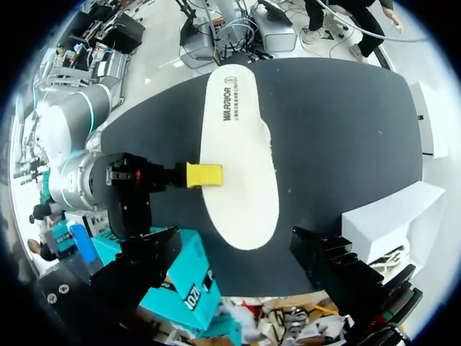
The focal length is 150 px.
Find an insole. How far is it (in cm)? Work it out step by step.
Location: (238, 159)
Endpoints: (199, 162), (271, 153)
Size in pixels = √((271 - 199)² + (162 - 153)²) = 73 px
Actual size ≈ 8.2 cm
Distance = focal length × actual size / size in pixels = 150 × 8.2 / 73 = 16.8 cm
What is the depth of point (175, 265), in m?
0.25
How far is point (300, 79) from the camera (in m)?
0.27
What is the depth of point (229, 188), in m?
0.17
